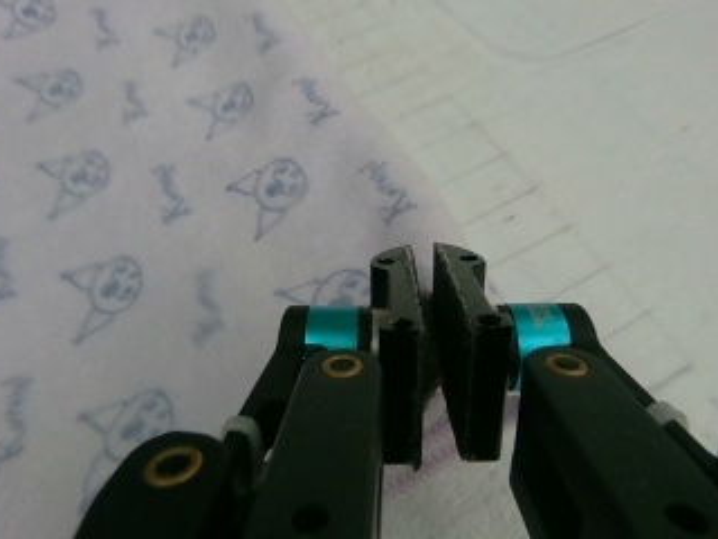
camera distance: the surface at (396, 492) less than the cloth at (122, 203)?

yes

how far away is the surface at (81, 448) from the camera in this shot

Somewhere near 14.3 cm.

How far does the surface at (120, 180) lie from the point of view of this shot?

19.2 cm, roughly.

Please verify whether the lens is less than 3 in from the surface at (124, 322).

no

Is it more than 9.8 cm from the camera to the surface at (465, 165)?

yes

